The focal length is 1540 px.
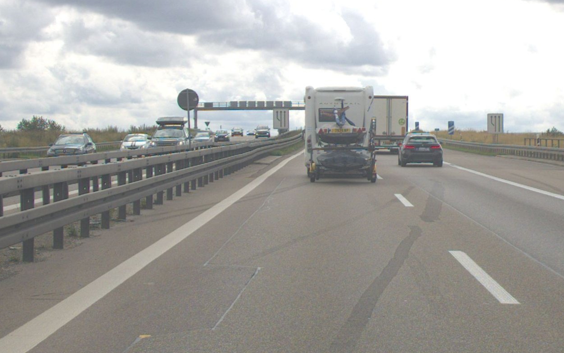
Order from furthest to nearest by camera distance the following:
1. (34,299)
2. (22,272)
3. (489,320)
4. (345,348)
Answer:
1. (22,272)
2. (34,299)
3. (489,320)
4. (345,348)

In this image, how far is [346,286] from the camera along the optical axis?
15054 mm

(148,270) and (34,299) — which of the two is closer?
(34,299)

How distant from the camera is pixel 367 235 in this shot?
22189 mm

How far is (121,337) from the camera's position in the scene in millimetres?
11377

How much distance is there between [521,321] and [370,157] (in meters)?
29.8

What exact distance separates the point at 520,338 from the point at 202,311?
2.98m

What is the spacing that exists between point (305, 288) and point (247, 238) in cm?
660

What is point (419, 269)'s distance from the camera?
16848 millimetres

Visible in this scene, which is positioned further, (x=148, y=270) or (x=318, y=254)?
(x=318, y=254)

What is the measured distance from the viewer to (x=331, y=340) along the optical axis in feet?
36.6

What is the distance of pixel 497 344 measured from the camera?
11014 millimetres

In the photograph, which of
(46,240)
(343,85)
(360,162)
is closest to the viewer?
(46,240)

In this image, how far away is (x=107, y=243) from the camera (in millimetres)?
20623

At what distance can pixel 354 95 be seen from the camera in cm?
4785

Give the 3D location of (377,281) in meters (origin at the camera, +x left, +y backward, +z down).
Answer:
(-0.97, -15.55, 1.05)

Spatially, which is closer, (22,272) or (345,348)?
(345,348)

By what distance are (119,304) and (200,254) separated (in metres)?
5.33

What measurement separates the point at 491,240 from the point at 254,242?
321cm

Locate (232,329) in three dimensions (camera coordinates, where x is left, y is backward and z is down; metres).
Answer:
(0.37, -11.59, 1.13)

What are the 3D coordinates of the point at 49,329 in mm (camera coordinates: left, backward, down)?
(1769, -11809, 1150)

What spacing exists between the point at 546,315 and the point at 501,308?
1.67 feet

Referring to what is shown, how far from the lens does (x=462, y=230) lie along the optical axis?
23052 mm
